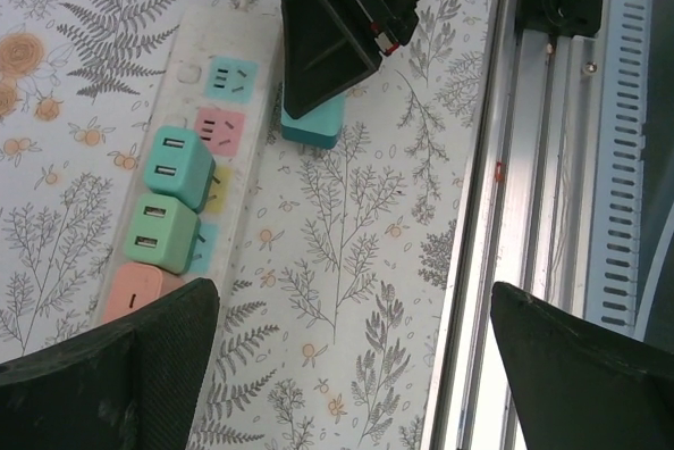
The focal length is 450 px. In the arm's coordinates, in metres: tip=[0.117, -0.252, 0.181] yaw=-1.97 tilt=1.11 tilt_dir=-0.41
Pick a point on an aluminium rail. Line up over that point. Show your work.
Aluminium rail: pixel (500, 188)
Going straight down, the gripper lands at: (349, 318)
Gap right in the picture ≈ 0.118 m
Gap up in the picture ≈ 0.101 m
Picture right, in the arm's axes = (cos(yaw), sin(yaw)) = (cos(-1.97), sin(-1.97)) = (-0.389, -0.921)
Picture up, in the arm's axes = (-sin(yaw), cos(yaw)) = (0.921, -0.389)
Move = gap right × picture right + gap up × picture up = 0.118 × (-0.389, -0.921) + 0.101 × (0.921, -0.389) = (0.047, -0.148) m
Goal = tip + move = (0.117, -0.252) + (0.047, -0.148) = (0.164, -0.400) m
Length of the move = √(0.047² + (-0.148)²) = 0.155 m
Already lined up (within 0.02 m)? 0.155 ≥ 0.02, so no
